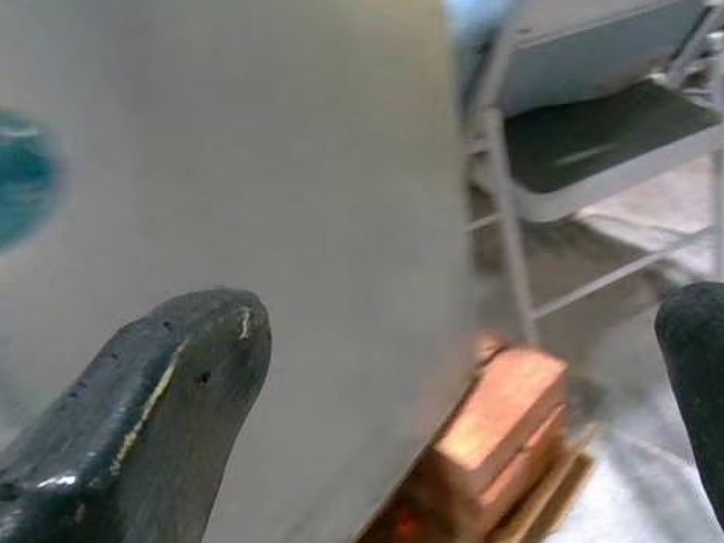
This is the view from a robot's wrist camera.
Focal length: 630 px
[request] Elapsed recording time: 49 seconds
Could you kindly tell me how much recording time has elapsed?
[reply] 49 seconds
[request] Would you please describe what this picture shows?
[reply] Two dark gripper fingers frame a blurry view of a large pale grey surface with a teal spot at its left edge, with reddish-orange bricks below it and a grey metal chair on a concrete-looking floor.
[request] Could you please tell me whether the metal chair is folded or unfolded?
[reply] Unfolded
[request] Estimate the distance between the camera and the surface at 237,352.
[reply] 91mm
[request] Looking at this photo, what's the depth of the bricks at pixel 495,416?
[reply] 758mm
